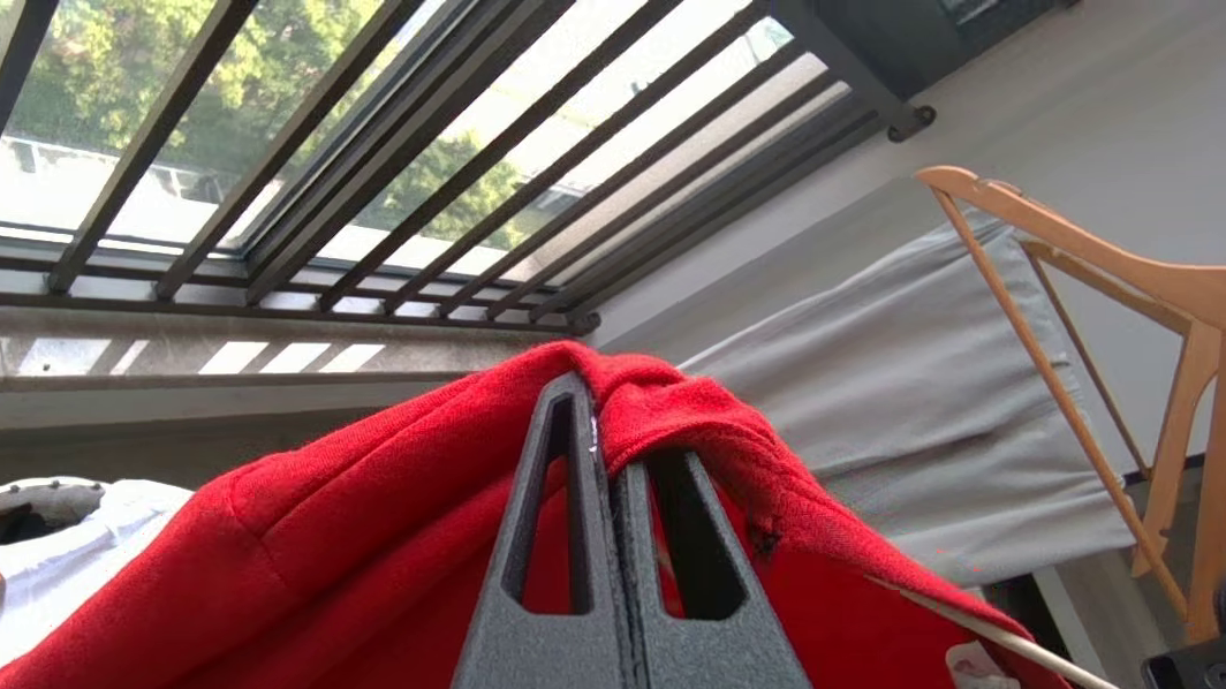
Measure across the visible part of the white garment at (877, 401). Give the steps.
Real size ≈ 36.9 cm
Edges: (817, 295), (982, 583)
Size in the image = √((982 - 817)² + (583 - 295)²) = 332 px
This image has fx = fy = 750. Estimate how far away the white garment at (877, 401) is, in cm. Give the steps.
Depth = focal length · real size / size in the image = 750 · 36.9 / 332 = 83.4 cm
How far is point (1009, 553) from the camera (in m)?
0.759
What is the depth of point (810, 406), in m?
0.906
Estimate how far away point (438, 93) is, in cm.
82.9
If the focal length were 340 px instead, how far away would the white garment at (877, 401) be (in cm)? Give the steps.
Depth = focal length · real size / size in the image = 340 · 36.9 / 332 = 37.8 cm
